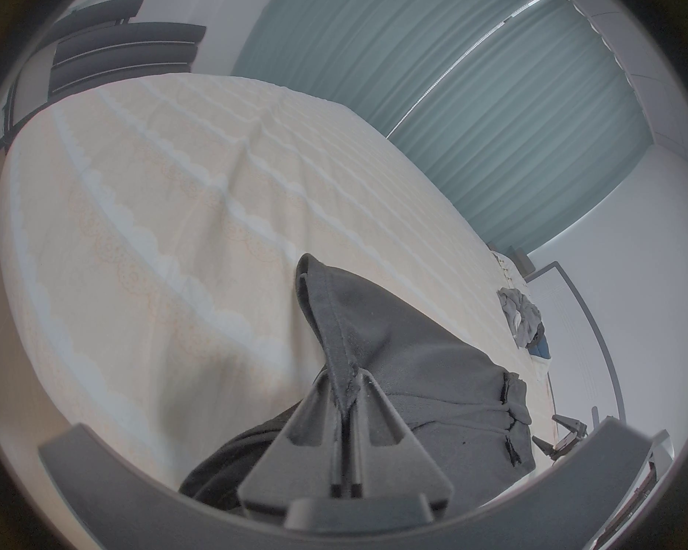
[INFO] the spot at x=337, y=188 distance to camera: 25.5 centimetres.
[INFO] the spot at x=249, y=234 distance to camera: 13.5 centimetres.
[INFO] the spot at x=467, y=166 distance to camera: 120.5 centimetres.
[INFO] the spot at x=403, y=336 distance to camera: 17.0 centimetres.
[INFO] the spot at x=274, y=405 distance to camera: 8.9 centimetres.
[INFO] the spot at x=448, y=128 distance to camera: 107.9 centimetres.
